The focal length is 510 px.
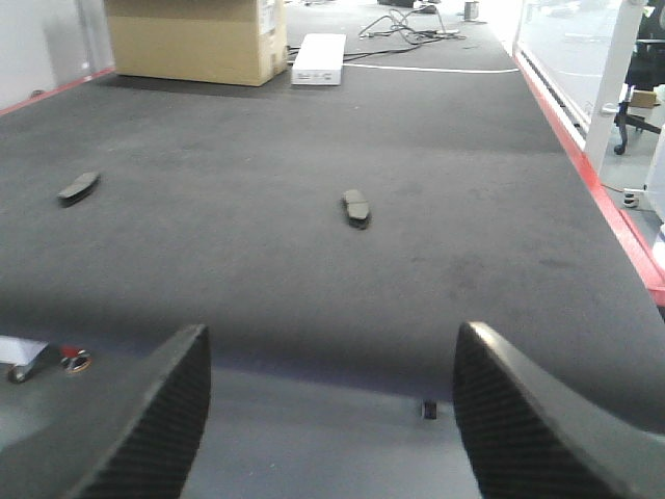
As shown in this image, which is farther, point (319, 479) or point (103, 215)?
point (319, 479)

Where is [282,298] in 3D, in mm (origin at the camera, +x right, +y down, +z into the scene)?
(-58, 79, 609)

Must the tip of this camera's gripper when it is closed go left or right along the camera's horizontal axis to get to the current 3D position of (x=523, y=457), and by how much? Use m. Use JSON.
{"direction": "right", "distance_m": 0.032}

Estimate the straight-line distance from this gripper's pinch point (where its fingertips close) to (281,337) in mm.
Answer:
466

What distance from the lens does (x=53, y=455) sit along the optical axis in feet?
0.22

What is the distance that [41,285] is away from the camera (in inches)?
25.13

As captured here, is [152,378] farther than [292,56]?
No

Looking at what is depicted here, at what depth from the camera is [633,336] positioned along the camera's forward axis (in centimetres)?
55.7

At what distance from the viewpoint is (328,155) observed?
1001 millimetres

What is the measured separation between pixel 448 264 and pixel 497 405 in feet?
1.92

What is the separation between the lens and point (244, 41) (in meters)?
1.40

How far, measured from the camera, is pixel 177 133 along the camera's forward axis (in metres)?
1.11

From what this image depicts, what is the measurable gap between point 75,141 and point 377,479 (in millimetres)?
1042

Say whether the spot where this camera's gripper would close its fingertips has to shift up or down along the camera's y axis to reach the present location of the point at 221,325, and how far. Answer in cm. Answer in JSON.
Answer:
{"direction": "down", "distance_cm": 7.6}

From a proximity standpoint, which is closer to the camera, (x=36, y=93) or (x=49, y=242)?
(x=49, y=242)

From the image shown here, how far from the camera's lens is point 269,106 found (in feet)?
4.25

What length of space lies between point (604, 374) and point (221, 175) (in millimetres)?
656

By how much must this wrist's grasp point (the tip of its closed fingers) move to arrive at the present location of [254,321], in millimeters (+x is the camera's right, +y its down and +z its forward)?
(-88, 72, 466)

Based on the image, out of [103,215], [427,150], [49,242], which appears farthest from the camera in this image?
[427,150]

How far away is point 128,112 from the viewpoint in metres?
1.23

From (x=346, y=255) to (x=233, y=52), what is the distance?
37.53 inches

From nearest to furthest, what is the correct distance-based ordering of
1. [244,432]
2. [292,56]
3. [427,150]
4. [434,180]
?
1. [434,180]
2. [427,150]
3. [244,432]
4. [292,56]

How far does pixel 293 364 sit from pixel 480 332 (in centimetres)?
48.1

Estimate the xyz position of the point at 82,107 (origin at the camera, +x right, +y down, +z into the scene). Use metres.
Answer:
(-0.607, -0.306, 1.265)

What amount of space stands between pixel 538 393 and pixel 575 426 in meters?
0.01

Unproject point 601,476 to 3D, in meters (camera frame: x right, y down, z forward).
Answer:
(0.033, 0.030, 0.063)

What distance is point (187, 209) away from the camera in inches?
31.43
